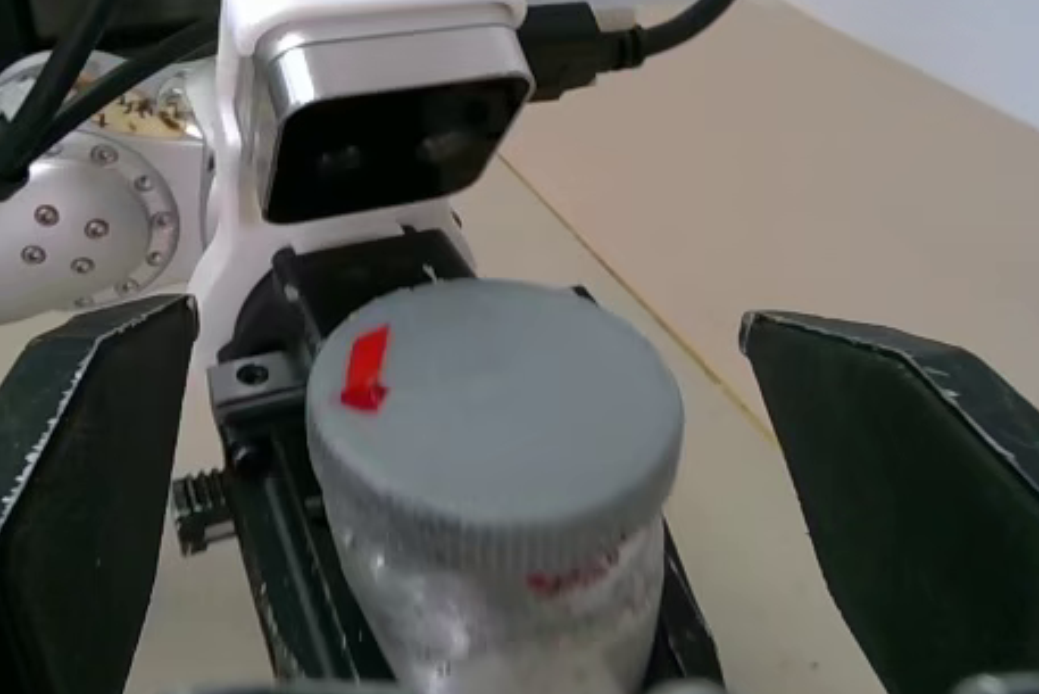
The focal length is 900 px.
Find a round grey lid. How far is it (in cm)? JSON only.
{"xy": [496, 422], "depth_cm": 10.8}
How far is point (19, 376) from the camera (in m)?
0.07
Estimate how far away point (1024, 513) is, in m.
0.06
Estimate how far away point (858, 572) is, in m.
0.08
